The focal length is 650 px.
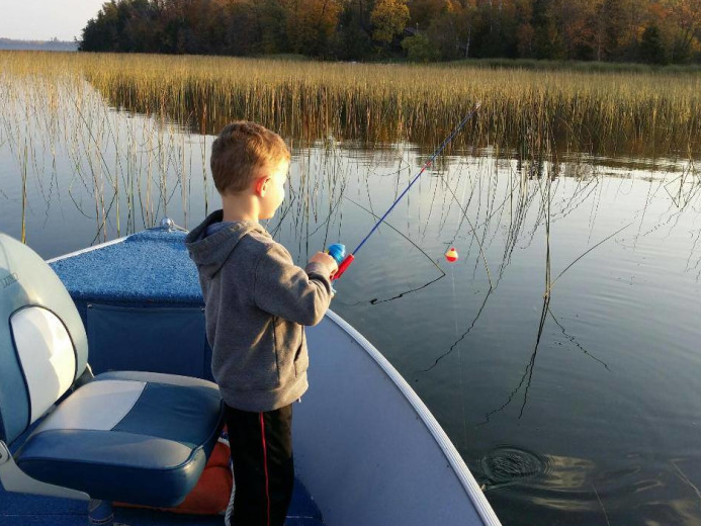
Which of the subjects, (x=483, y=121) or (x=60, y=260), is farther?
(x=483, y=121)

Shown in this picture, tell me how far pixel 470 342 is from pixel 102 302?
203 cm

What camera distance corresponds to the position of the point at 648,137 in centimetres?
938

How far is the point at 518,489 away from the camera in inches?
93.4

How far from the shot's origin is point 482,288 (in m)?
4.17

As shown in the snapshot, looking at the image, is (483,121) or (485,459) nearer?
(485,459)

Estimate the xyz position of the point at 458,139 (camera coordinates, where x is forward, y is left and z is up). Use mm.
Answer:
(8930, -1476, 1693)

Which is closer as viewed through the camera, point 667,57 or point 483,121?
point 483,121

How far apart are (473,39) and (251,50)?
13.6m

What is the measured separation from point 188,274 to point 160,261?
22cm

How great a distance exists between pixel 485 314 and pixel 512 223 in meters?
1.62

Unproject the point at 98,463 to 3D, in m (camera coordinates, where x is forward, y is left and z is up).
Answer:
(1.33, 0.52, -0.42)

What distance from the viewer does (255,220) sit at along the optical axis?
1.37 meters

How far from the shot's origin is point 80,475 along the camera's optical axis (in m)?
1.34

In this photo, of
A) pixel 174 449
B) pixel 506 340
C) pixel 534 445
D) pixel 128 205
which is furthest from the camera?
pixel 128 205

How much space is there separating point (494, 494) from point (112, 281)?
60.3 inches

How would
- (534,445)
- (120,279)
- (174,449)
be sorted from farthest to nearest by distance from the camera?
(534,445) → (120,279) → (174,449)

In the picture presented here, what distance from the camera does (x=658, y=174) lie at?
23.7 feet

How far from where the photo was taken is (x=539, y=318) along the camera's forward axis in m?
3.74

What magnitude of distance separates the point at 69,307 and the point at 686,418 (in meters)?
2.52

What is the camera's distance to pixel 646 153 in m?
8.52

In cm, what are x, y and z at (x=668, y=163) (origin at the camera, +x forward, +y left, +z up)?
(788, -378, 119)

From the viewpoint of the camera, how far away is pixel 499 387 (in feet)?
10.1
